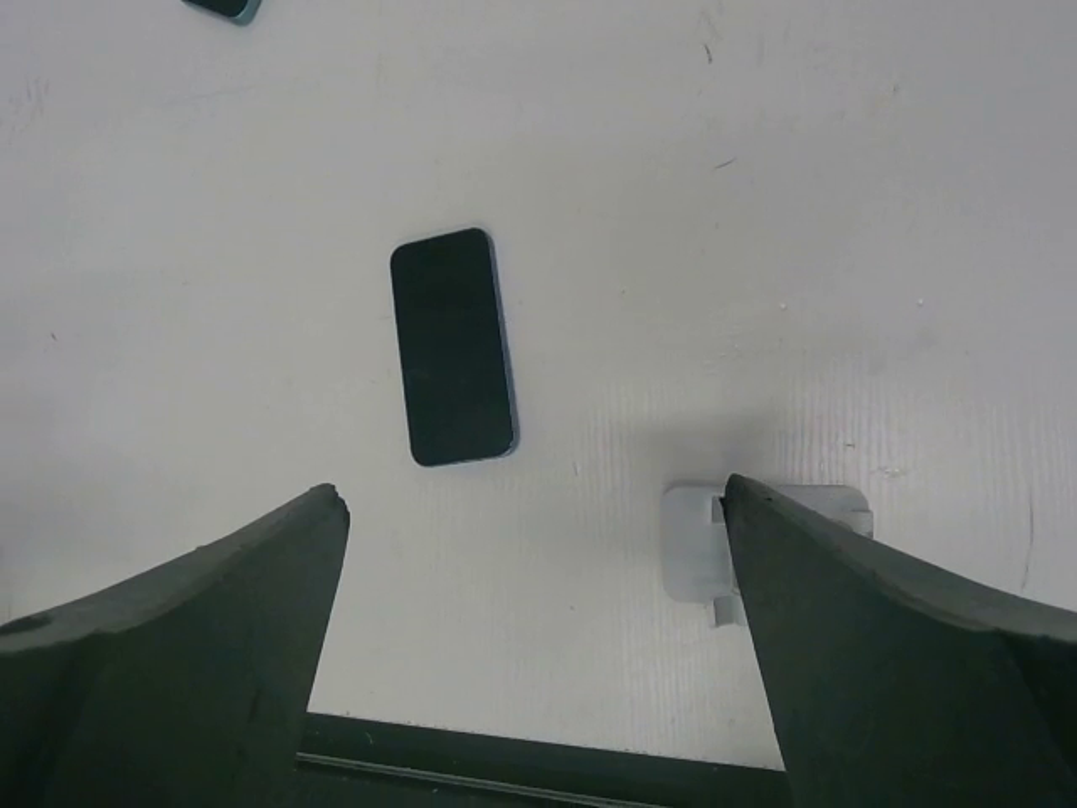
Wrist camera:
Please tell me the depth of the phone near (450, 332) as seen from the camera. -> about 16.5 inches
What is the maximum extent of the phone near (450, 332)? -> about 5.7 inches
